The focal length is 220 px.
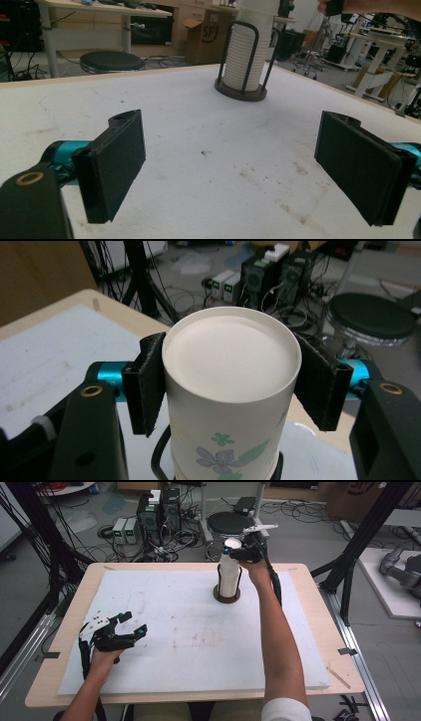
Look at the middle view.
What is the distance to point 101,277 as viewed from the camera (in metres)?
1.803

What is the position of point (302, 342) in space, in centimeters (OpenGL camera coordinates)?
(4.0, 0.8, -9.4)

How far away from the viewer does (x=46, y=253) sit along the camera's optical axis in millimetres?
1429

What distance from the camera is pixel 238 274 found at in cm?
171.3

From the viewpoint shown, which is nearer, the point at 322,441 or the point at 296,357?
the point at 296,357

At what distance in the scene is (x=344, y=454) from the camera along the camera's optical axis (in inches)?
10.58

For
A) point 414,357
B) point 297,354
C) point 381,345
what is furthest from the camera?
point 414,357

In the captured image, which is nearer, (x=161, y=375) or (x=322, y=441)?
(x=161, y=375)

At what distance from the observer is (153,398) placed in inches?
3.35

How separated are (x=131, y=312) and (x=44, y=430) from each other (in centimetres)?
49.6

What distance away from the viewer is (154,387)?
0.281 feet

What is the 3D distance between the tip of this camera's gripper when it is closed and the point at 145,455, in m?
0.217

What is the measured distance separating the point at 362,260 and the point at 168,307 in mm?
1228

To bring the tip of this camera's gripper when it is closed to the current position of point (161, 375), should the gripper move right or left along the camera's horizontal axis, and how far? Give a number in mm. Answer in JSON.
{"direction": "left", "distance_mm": 30}

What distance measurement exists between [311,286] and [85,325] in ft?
5.609

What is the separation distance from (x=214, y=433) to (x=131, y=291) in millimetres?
1448

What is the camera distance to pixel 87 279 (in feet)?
5.619

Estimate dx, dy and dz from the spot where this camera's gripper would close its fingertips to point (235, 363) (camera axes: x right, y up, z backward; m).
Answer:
(0.001, 0.005, 0.026)

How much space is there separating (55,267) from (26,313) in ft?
1.258

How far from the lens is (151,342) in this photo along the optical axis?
0.093 meters

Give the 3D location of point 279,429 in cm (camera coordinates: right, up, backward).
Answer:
(3.1, -3.1, -9.6)

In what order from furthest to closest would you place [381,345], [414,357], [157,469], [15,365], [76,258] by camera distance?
1. [76,258]
2. [414,357]
3. [381,345]
4. [15,365]
5. [157,469]

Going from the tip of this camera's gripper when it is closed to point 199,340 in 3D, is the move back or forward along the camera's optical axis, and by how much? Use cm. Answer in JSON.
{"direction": "back", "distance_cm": 1.8}

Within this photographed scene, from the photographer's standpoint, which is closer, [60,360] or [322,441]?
[322,441]

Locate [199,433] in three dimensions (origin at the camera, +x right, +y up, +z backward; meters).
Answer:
(-0.004, -0.029, -0.087)

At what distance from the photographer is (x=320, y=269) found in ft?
6.641

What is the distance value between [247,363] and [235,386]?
0.039 ft
